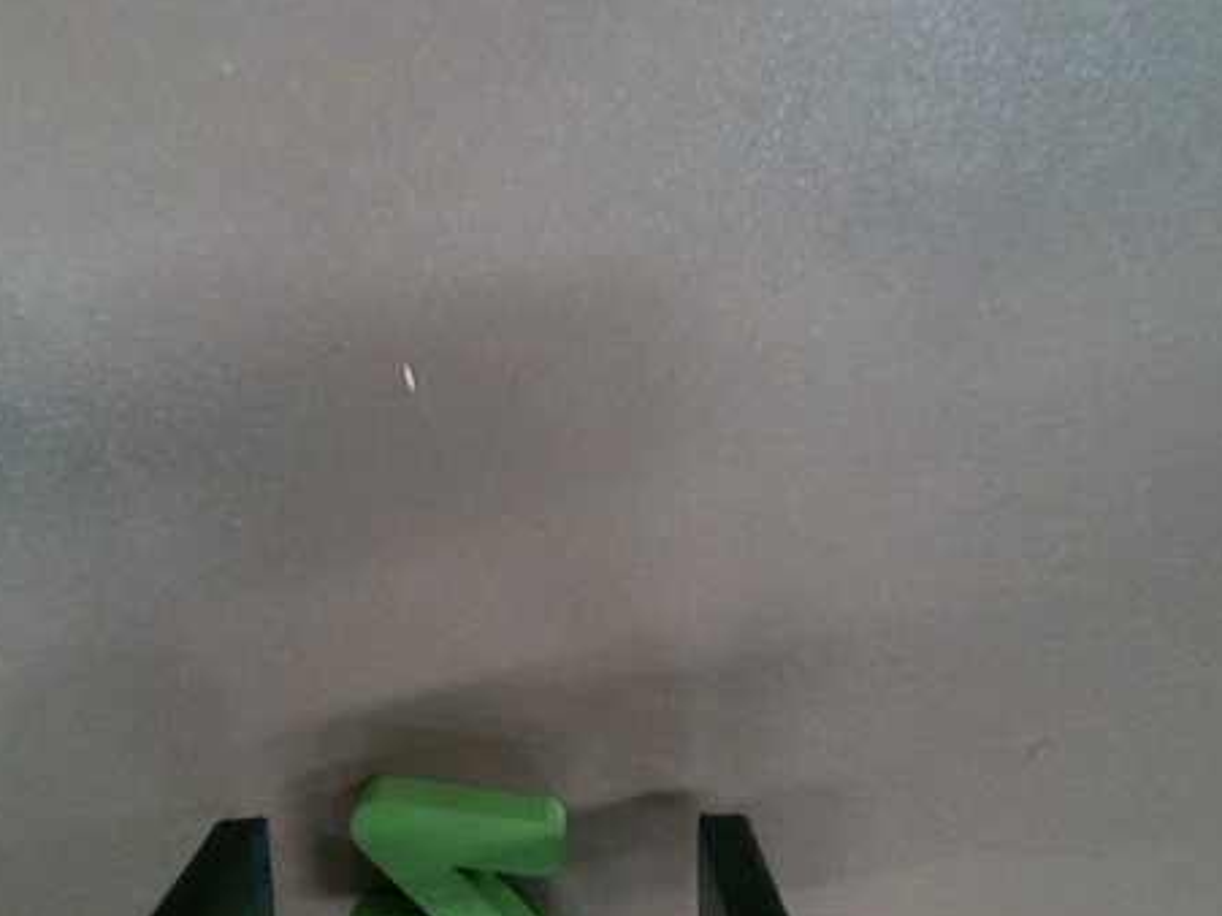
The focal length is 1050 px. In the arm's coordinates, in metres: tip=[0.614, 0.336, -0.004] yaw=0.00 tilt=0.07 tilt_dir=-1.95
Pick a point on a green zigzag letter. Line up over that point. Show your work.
Green zigzag letter: at (448, 887)
Going straight down, the gripper lands at: (481, 857)
Gap right in the image ≈ -0.005 m
Gap up in the image ≈ -0.001 m
Image right, in the arm's axes = (cos(yaw), sin(yaw)) = (cos(0.00), sin(0.00)) = (1.000, 0.000)
Image up, in the arm's axes = (-sin(yaw), cos(yaw)) = (0.000, 1.000)
Move = gap right × image right + gap up × image up = -0.005 × (1.000, 0.000) + (-0.001) × (0.000, 1.000) = (-0.005, -0.001) m
Target = tip + move = (0.614, 0.336) + (-0.005, -0.001) = (0.609, 0.335) m
Length of the move = √((-0.005)² + (-0.001)²) = 0.005 m
Already lined up (within 0.02 m)? 0.005 < 0.02, so yes
